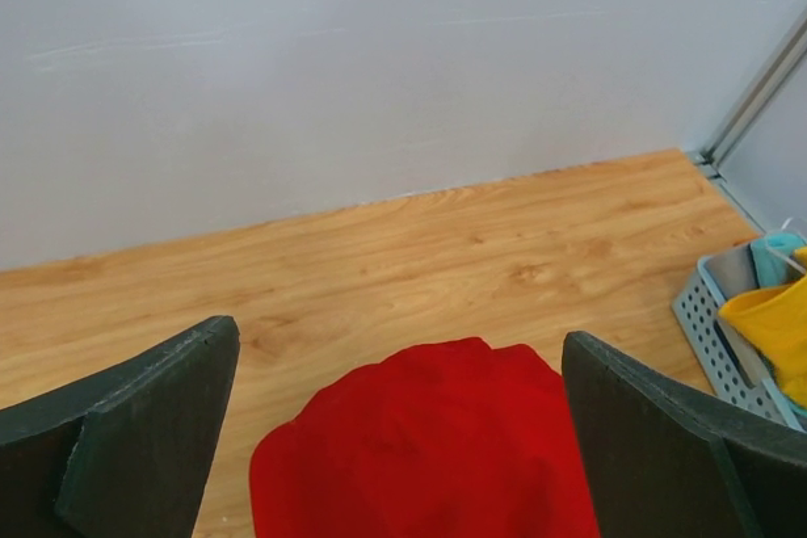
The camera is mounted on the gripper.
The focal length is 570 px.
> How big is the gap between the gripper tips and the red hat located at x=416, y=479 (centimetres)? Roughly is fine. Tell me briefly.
16cm from the fingertips.
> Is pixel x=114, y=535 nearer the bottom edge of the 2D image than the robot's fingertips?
Yes.
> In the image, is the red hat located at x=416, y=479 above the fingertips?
No.
